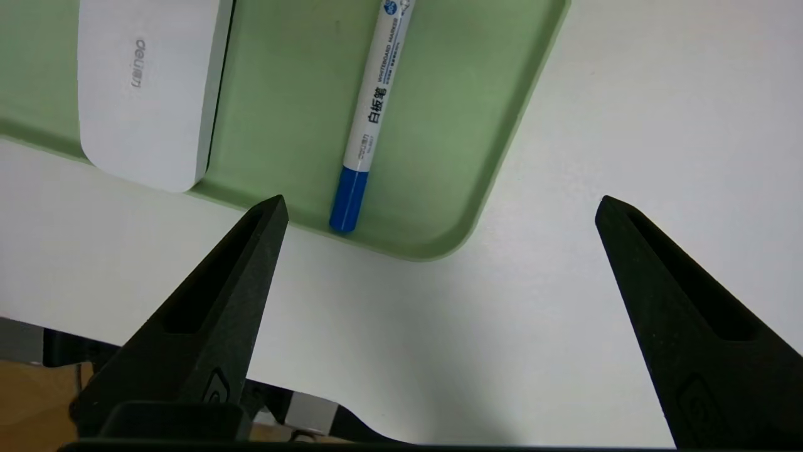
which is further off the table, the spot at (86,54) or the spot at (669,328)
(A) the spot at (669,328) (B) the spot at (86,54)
A
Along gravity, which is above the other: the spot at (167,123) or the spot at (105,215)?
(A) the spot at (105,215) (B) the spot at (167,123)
B
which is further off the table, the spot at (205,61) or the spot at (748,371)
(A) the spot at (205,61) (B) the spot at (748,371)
B
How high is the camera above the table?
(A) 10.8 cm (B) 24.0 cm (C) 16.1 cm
B
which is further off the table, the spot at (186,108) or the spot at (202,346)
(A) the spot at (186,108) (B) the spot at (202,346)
B
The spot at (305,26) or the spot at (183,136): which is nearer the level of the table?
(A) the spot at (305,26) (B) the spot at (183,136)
A
